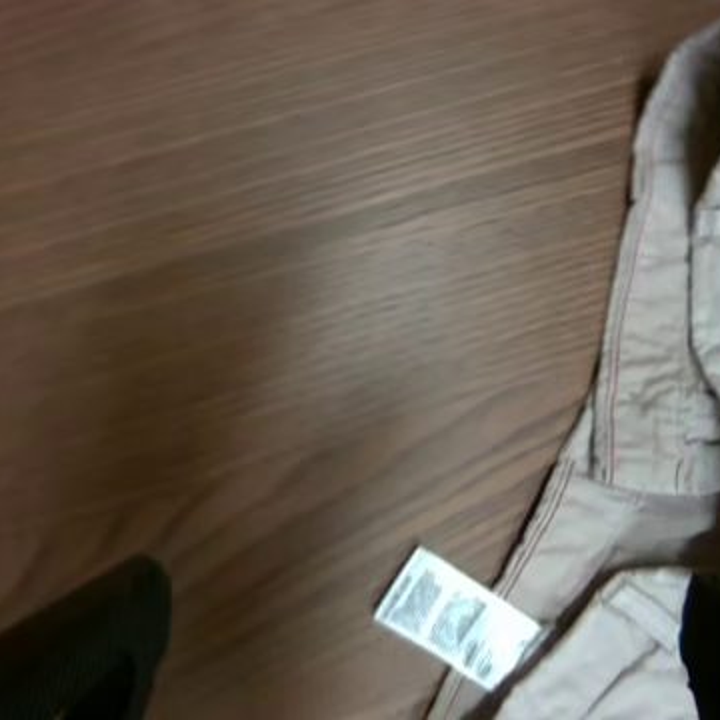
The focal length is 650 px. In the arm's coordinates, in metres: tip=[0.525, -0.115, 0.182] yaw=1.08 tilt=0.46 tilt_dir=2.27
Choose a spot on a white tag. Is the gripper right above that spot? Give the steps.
White tag: pixel (439, 609)
Where the gripper would land: (349, 426)
Gap right in the image ≈ 0.041 m
Gap up in the image ≈ -0.083 m
Image right, in the arm's axes = (cos(yaw), sin(yaw)) = (cos(1.08), sin(1.08)) = (0.471, 0.882)
Image up, in the arm's axes = (-sin(yaw), cos(yaw)) = (-0.882, 0.471)
Move = gap right × image right + gap up × image up = 0.041 × (0.471, 0.882) + (-0.083) × (-0.882, 0.471) = (0.093, -0.003) m
Goal = tip + move = (0.525, -0.115) + (0.093, -0.003) = (0.618, -0.118) m
Distance to move = √(0.093² + (-0.003)²) = 0.093 m
Lined up (within 0.02 m)? 0.093 ≥ 0.02, so no
